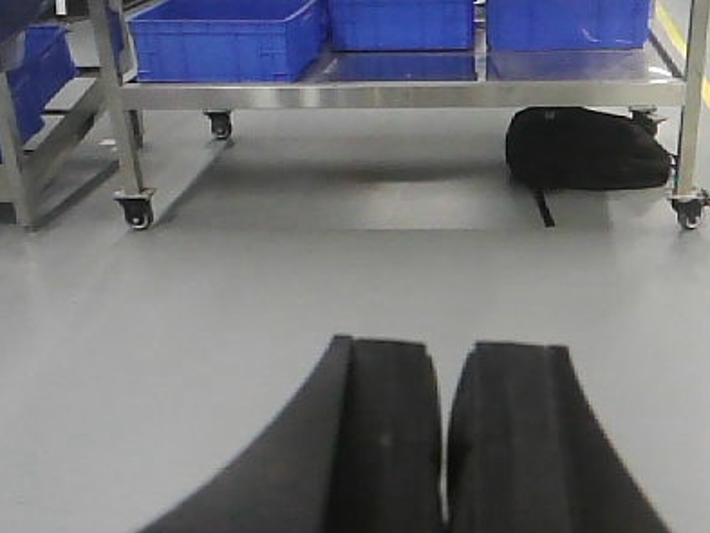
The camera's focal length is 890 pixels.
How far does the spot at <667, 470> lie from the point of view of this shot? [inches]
It's roughly 57.2 in from the lens.
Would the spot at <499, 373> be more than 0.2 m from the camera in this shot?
No
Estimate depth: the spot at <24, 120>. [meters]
The spot at <24, 120> sits about 2.519 m away.
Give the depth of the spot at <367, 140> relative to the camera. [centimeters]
287.0 cm from the camera.
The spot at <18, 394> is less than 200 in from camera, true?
Yes
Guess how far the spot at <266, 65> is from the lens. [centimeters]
Maybe 220.0 cm.
